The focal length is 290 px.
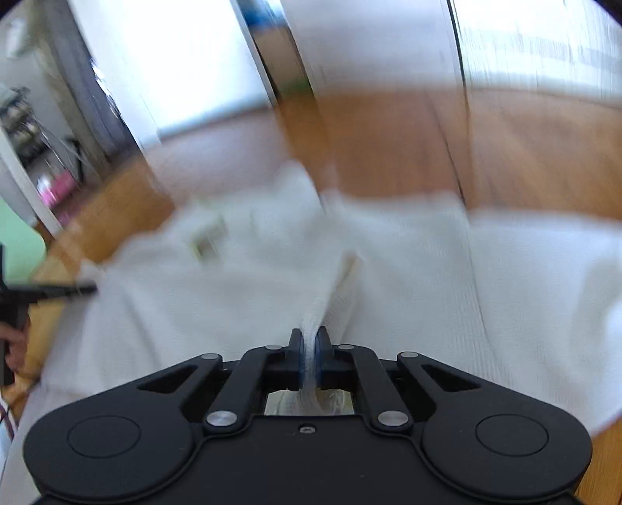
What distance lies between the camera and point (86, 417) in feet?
0.149

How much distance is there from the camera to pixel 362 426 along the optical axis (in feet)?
0.174

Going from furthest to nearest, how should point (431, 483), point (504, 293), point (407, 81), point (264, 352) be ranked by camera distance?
point (407, 81) > point (504, 293) > point (264, 352) > point (431, 483)

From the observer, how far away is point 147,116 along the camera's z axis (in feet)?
3.438

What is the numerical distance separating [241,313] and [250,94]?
0.890 metres

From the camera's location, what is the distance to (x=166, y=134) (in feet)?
3.594

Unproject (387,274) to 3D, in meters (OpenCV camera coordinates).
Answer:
(0.056, 0.004, 0.188)

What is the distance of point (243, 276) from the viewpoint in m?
0.221

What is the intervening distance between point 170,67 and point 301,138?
2.674 ft

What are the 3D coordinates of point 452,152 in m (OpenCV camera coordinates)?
(0.192, -0.150, 0.316)

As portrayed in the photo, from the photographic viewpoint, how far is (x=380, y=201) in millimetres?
284

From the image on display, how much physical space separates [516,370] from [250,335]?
16.8 cm

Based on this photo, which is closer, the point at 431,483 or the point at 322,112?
the point at 431,483

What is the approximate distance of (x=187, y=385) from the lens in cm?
6.8

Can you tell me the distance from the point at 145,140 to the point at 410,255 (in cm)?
143.3

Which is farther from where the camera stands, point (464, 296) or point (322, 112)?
point (322, 112)

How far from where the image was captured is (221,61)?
0.757 m

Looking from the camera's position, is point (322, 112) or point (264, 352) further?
point (322, 112)

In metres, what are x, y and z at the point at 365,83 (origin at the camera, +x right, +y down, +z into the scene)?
(0.166, -0.500, 0.648)

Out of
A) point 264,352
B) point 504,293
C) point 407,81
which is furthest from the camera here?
point 407,81

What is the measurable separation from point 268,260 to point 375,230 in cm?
8.7

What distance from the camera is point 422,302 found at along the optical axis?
6.64 inches

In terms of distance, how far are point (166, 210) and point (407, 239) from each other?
0.409 metres
